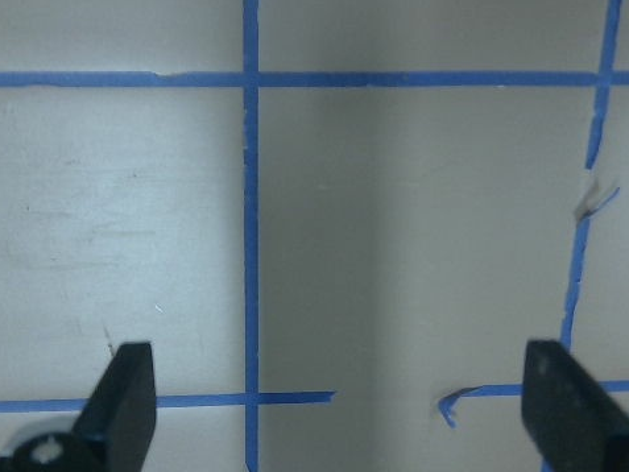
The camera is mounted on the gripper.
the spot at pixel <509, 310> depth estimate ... 46.4 cm
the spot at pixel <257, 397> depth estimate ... 46.7 cm
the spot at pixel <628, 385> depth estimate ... 49.6 cm
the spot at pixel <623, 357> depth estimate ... 48.7 cm
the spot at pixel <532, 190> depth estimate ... 43.6 cm
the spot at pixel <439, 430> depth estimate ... 49.2 cm
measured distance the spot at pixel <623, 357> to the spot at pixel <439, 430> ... 15.1 cm
